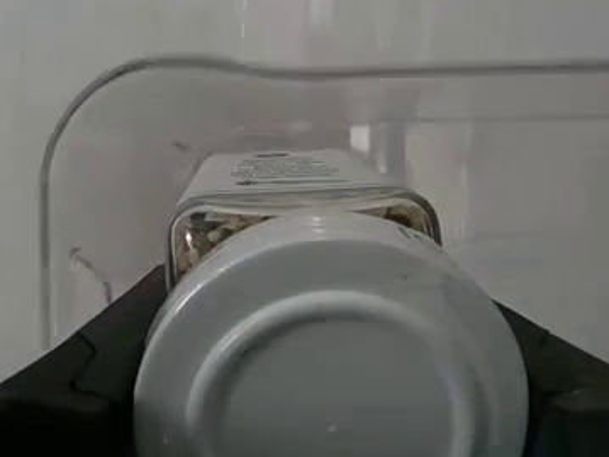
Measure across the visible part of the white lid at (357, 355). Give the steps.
True size: about 4.2 cm
Endpoints: (146, 355), (518, 355)
Apparent size = 518 - 146 = 372 px
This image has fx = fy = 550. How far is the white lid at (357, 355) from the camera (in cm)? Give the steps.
Distance = focal length * true size / apparent size = 550 * 4.2 / 372 = 6.2 cm
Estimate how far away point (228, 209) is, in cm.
8.7
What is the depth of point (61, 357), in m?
0.067
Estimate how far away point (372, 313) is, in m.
0.062
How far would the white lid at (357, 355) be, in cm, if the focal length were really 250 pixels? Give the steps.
Distance = focal length * true size / apparent size = 250 * 4.2 / 372 = 2.8 cm
